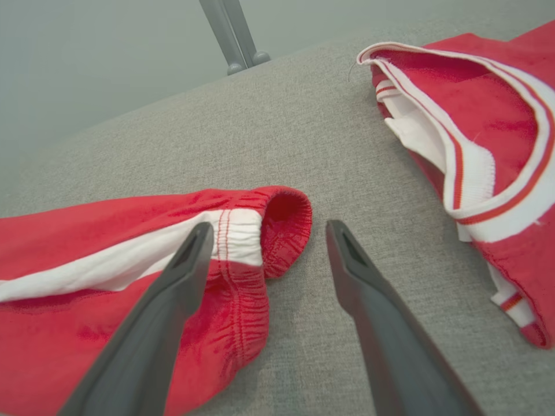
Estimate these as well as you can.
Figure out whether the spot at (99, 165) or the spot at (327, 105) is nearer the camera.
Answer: The spot at (327, 105).
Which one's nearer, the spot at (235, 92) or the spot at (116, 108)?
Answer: The spot at (235, 92).
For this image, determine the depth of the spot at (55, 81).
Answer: 0.594 m.
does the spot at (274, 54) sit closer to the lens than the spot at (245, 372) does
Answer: No.
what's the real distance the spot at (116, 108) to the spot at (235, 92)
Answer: 0.524 m.
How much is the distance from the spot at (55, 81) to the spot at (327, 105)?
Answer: 0.684 m.
